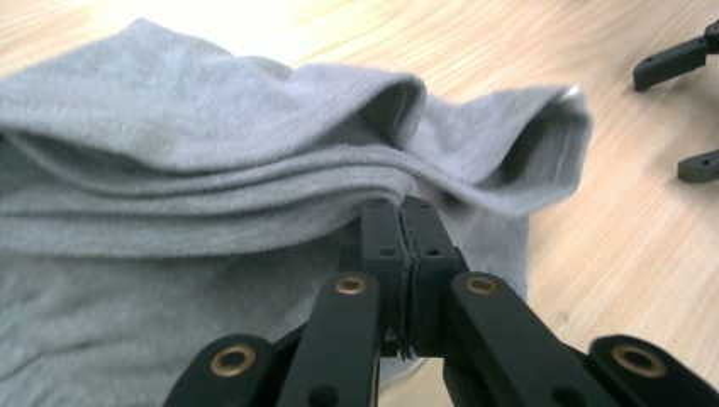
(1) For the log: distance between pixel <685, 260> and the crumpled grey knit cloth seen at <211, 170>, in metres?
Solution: 0.252 metres
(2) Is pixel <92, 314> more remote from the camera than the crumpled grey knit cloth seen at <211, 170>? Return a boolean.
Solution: true
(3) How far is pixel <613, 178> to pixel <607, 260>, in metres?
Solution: 0.058 metres
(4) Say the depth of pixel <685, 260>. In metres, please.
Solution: 0.206 metres
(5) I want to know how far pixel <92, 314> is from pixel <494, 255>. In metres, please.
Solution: 0.183 metres
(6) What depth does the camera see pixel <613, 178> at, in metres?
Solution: 0.229 metres
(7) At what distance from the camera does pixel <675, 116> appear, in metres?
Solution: 0.260 metres
